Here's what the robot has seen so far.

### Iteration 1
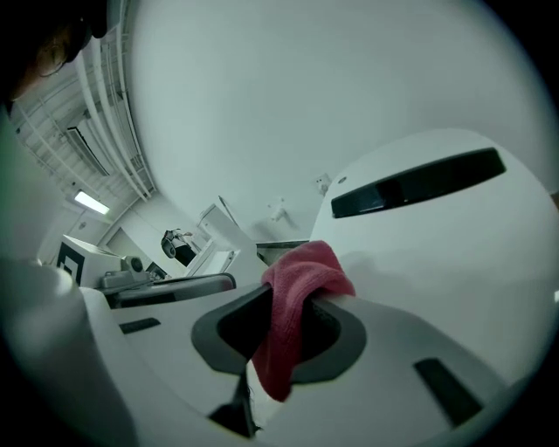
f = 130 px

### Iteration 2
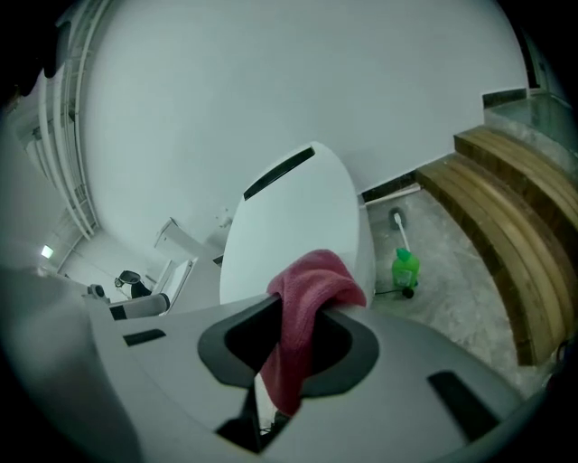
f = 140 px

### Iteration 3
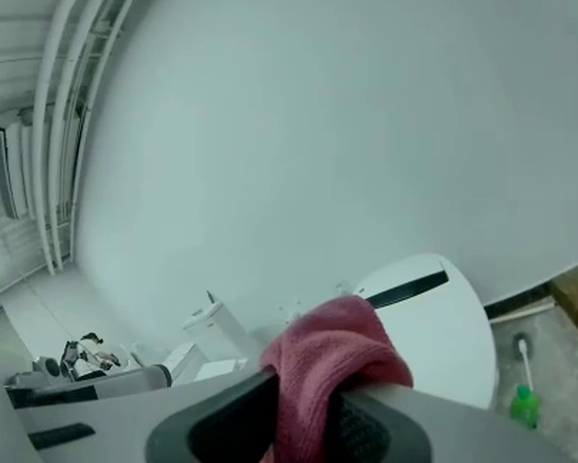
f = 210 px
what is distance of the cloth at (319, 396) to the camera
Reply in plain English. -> Estimated at 6.7 centimetres.
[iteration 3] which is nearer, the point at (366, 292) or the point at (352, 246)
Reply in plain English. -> The closer one is the point at (366, 292).
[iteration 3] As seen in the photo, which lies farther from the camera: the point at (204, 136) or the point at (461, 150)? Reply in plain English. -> Looks like the point at (204, 136).
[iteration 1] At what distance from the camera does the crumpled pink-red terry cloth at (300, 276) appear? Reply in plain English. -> The crumpled pink-red terry cloth at (300, 276) sits about 8.6 centimetres away.
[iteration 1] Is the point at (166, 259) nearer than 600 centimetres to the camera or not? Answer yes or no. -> yes
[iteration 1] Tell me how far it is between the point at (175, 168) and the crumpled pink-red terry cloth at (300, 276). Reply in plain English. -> The distance is about 183.9 centimetres.
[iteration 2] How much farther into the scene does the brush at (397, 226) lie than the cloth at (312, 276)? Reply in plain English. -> About 45.2 centimetres further away.
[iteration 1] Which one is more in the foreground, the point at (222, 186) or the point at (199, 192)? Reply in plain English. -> Pretty sure it's the point at (222, 186).
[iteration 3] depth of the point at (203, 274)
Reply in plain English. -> Roughly 138.8 centimetres.
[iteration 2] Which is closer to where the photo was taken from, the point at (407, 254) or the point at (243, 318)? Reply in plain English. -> It looks like the point at (243, 318) is nearer.
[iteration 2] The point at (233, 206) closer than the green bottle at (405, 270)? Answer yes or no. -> no
